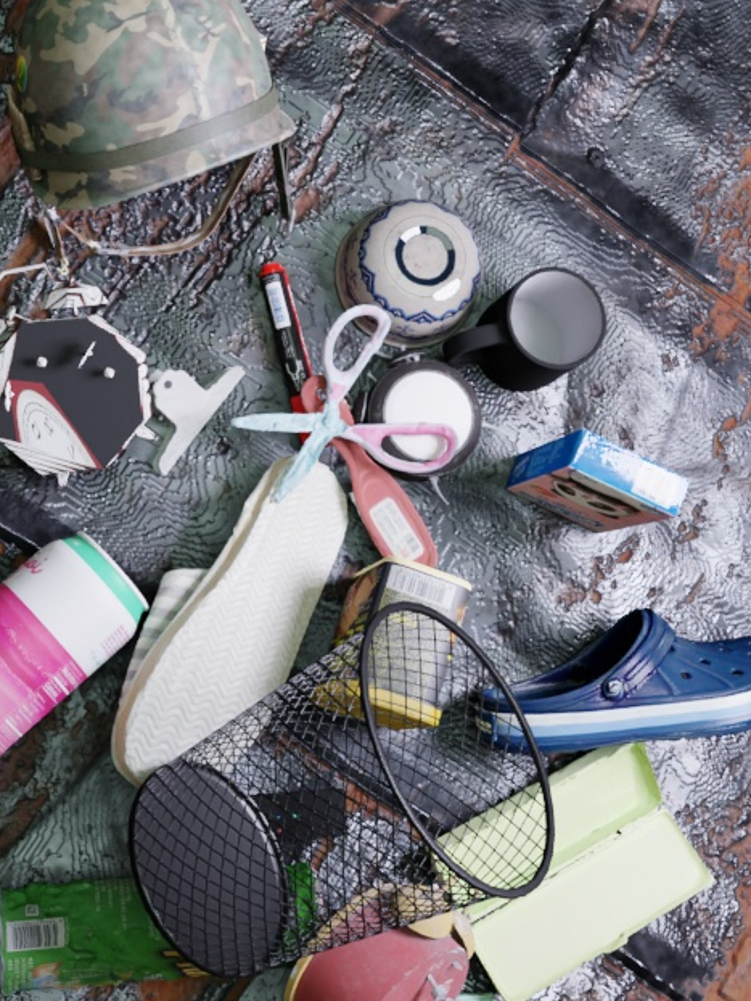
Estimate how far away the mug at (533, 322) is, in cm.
112.7
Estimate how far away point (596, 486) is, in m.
1.072
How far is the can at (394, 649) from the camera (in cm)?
105.0
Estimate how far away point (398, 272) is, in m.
1.102
